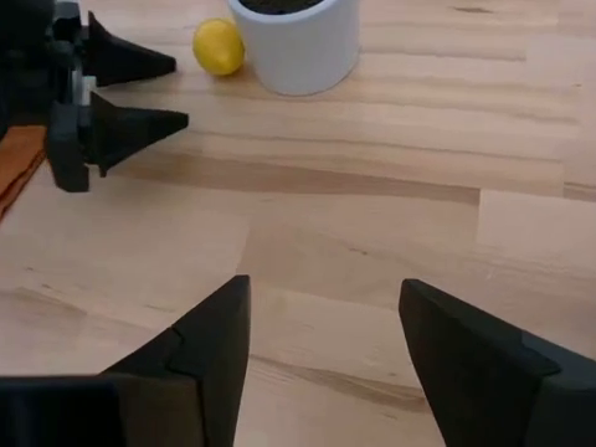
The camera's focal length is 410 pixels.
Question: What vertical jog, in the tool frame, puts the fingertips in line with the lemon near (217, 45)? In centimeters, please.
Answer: 8 up

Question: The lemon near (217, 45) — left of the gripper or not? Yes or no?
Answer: yes

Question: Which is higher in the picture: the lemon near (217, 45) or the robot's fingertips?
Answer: the lemon near (217, 45)

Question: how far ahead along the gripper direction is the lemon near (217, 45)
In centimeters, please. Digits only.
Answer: 26

